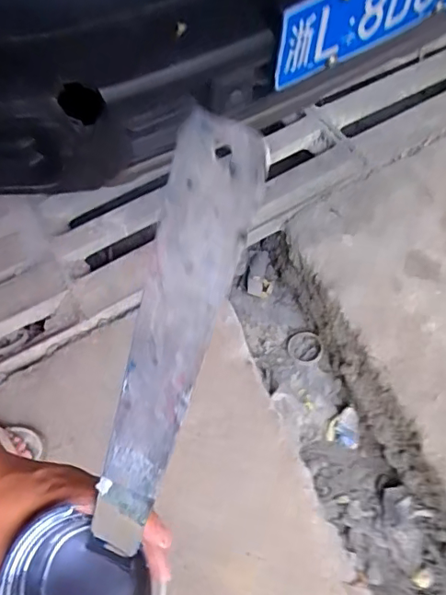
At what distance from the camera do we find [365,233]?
1209 millimetres

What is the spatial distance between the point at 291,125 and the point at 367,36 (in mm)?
533

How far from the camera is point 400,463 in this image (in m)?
1.099

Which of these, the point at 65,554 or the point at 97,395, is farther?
the point at 97,395

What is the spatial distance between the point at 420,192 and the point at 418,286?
0.237 m

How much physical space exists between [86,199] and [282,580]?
0.926 m

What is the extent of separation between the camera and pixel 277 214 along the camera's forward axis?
1.234 meters

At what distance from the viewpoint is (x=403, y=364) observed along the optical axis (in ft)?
3.499

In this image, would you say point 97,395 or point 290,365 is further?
point 290,365

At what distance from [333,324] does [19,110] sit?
2.639 ft

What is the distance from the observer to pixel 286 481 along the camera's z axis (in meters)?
0.942

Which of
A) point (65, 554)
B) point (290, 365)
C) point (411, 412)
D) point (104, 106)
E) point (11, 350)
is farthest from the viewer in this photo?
point (290, 365)

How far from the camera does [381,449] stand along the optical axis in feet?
3.782

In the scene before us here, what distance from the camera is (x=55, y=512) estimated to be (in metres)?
0.297

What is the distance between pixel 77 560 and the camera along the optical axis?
12.68 inches

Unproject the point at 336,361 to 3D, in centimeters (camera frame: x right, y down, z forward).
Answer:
(26.7, 15.1, 122.9)

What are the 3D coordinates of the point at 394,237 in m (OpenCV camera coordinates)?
(0.392, -0.138, 1.193)

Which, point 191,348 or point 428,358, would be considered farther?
point 428,358

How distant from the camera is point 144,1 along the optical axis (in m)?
0.682

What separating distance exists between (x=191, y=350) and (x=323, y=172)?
113.2 cm

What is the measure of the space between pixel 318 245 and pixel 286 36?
0.550 m

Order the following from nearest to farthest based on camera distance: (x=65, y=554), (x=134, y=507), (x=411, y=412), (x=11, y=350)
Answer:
(x=134, y=507), (x=65, y=554), (x=411, y=412), (x=11, y=350)

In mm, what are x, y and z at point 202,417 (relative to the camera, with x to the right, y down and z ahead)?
(-40, 236, 1017)
